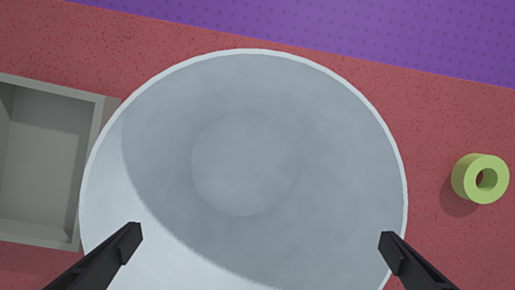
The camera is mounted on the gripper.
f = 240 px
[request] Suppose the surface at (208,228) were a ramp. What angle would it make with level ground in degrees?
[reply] 74
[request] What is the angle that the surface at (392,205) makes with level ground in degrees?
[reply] 90
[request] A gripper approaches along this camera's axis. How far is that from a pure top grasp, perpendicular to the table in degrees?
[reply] 8
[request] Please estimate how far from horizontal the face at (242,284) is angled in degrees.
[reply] 86
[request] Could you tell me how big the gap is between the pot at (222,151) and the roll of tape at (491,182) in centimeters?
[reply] 20.3
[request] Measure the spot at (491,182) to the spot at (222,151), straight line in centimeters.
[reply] 36.1
